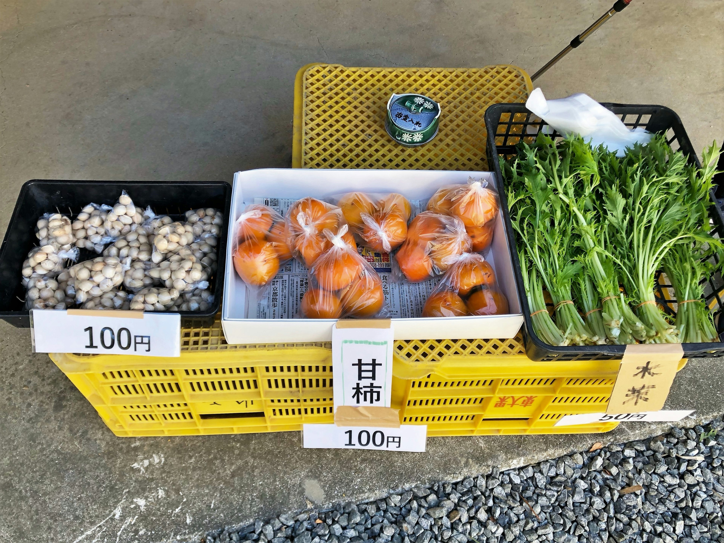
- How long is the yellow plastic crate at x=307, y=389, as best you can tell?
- Around 71.7cm long.
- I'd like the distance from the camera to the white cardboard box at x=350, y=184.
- Around 94.8cm.
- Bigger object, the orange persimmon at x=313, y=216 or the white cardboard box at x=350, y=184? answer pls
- Larger one: the white cardboard box.
